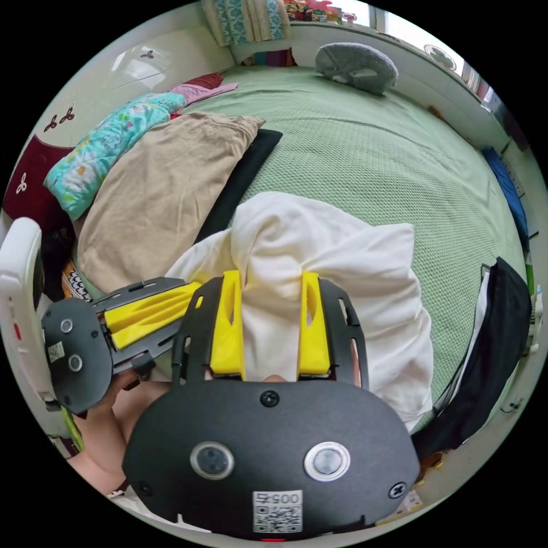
More than 500 millimetres between the camera and pixel (230, 176)? (yes/no) -> No
pixel (375, 385) or pixel (249, 157) nearer to camera -> Should be pixel (375, 385).
I want to know how far pixel (230, 176) is from pixel (268, 182). -> About 76 millimetres.
